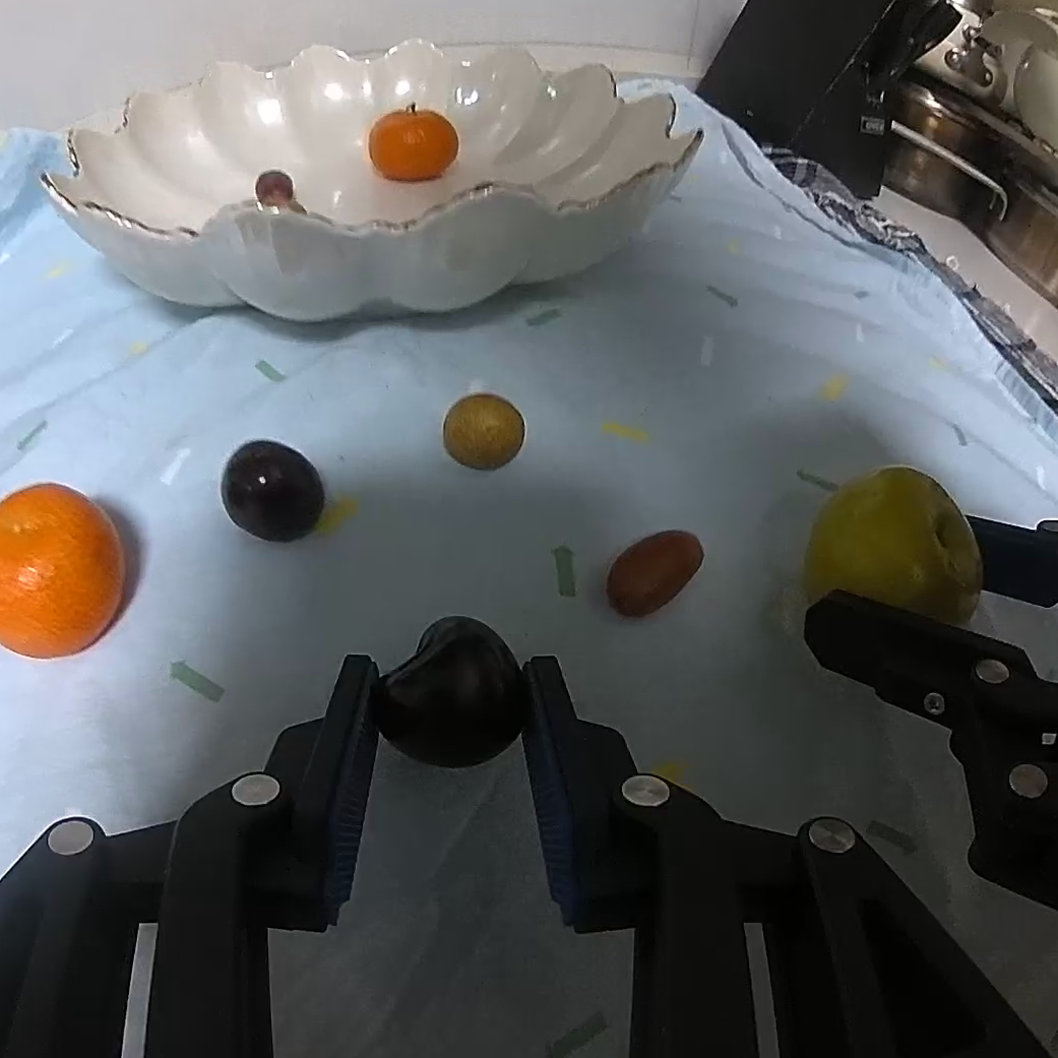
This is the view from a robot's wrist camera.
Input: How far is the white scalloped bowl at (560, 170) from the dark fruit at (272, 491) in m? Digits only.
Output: 0.236
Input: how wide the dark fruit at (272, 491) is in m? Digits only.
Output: 0.028
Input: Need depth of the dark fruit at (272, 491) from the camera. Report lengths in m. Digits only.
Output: 0.154
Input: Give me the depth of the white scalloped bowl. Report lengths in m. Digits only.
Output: 0.282
